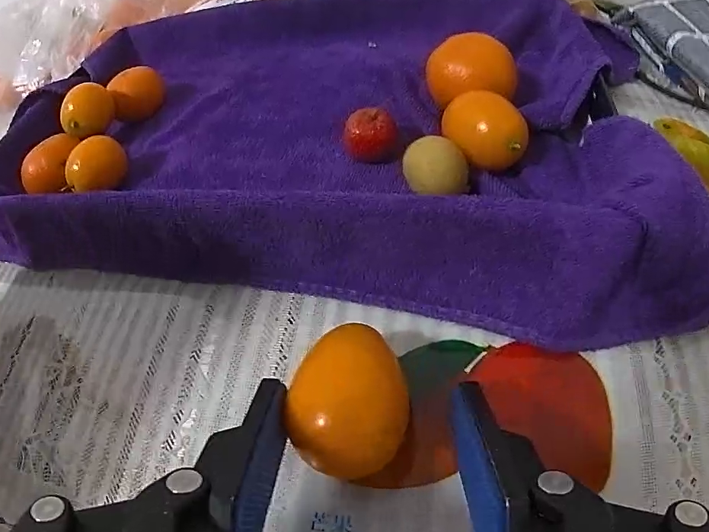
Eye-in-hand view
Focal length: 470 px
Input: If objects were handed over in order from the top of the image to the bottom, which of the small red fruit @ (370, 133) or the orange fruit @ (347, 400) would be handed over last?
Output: the orange fruit
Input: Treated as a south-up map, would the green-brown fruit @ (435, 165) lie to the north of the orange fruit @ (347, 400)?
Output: no
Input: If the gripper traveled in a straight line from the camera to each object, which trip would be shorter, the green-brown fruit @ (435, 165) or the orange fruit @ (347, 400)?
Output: the orange fruit
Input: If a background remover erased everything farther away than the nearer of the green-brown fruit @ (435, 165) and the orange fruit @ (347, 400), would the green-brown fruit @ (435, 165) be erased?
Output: yes
